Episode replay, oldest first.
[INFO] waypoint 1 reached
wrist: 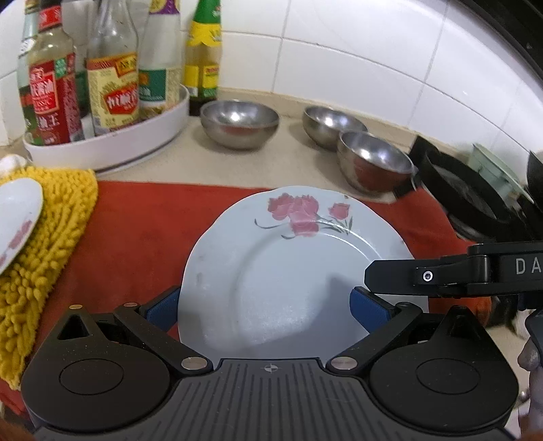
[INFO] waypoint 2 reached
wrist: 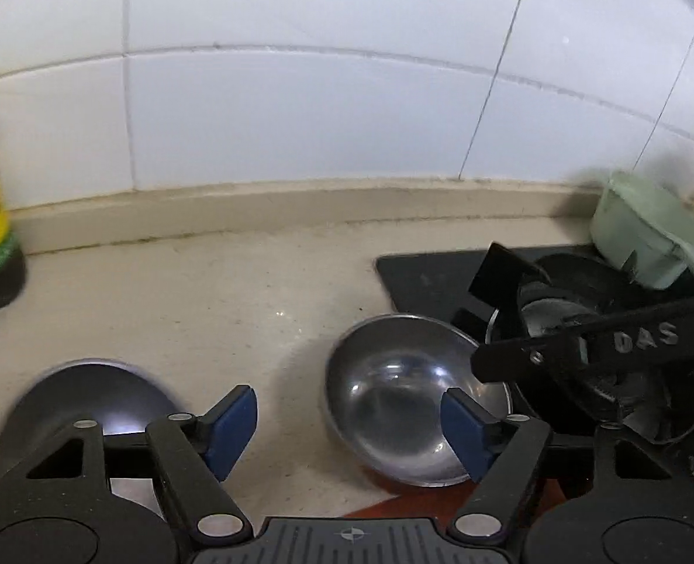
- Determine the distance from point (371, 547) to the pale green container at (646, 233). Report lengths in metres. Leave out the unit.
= 0.464
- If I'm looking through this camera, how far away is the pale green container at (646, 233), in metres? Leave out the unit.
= 0.384
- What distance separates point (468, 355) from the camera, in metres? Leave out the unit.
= 0.261
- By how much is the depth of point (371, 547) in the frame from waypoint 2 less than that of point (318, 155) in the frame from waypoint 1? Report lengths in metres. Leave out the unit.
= 0.326
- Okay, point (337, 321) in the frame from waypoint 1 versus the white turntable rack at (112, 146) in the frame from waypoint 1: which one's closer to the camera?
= point (337, 321) in the frame from waypoint 1
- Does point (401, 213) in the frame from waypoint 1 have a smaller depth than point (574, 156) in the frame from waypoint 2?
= yes
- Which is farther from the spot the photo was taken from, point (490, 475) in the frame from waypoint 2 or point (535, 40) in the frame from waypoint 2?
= point (535, 40) in the frame from waypoint 2
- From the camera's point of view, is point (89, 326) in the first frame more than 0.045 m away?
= yes
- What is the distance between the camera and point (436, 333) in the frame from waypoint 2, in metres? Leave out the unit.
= 0.266
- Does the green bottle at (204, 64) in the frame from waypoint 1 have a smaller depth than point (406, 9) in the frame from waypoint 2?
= no
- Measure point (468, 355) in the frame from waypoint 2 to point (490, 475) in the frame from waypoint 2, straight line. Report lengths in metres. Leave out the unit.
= 0.193
